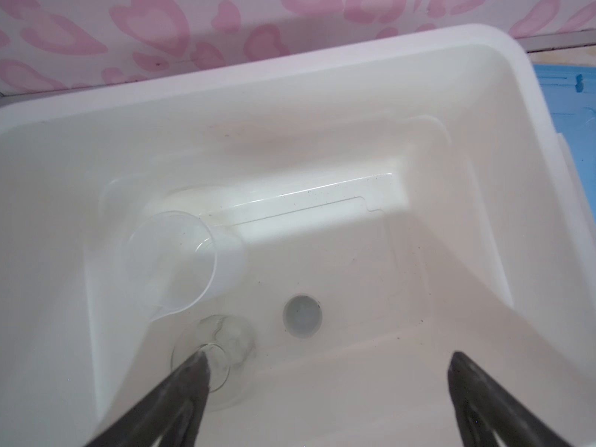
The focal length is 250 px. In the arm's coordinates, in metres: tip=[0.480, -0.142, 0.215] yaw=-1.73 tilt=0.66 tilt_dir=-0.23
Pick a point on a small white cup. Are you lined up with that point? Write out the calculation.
Small white cup: at (303, 315)
Going straight down, the gripper lands at: (315, 304)
Offset right in the image ≈ -0.015 m
Offset up in the image ≈ -0.010 m
Image right, in the arm's axes = (cos(yaw), sin(yaw)) = (cos(-1.73), sin(-1.73)) = (-0.159, -0.987)
Image up, in the arm's axes = (-sin(yaw), cos(yaw)) = (0.987, -0.159)
Move = offset right × image right + offset up × image up = -0.015 × (-0.159, -0.987) + (-0.010) × (0.987, -0.159) = (-0.007, 0.016) m
New position = tip + move = (0.480, -0.142) + (-0.007, 0.016) = (0.473, -0.126) m
Distance to move = √((-0.007)² + 0.016²) = 0.017 m
Lined up (within 0.02 m)? 0.017 < 0.02, so yes
